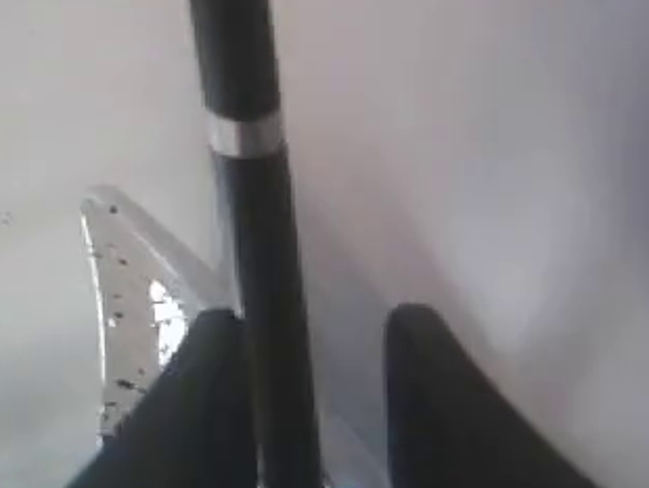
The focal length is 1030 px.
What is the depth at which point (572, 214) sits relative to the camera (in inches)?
5.27

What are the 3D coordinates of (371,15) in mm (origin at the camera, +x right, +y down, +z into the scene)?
(7, -36, 159)

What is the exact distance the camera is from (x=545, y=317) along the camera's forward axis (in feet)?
0.48

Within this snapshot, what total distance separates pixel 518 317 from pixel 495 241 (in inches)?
0.45

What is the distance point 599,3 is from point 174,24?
0.14 meters

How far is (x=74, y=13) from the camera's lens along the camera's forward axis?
31.5 cm

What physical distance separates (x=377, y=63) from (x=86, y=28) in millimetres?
170

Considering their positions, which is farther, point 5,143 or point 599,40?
point 5,143

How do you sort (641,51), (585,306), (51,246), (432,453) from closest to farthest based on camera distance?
1. (432,453)
2. (641,51)
3. (585,306)
4. (51,246)

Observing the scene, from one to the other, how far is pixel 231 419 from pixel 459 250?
0.218ft

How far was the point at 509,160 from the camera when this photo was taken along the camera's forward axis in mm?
141

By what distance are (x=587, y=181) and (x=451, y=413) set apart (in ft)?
0.15

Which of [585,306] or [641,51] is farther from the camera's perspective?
[585,306]

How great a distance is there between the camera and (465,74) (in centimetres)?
14.3

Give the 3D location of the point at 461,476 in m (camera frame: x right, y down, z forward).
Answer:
(0.011, 0.018, 0.085)

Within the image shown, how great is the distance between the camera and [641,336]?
131 millimetres

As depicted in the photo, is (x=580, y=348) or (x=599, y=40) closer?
(x=599, y=40)

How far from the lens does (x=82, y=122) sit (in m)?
0.35

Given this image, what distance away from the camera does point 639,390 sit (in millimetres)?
135

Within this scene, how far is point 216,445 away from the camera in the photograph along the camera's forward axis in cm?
9.6

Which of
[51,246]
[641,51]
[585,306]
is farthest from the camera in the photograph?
[51,246]

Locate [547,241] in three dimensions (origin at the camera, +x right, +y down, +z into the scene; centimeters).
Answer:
(3.0, 0.0, 14.0)

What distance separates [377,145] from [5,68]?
1.054 ft
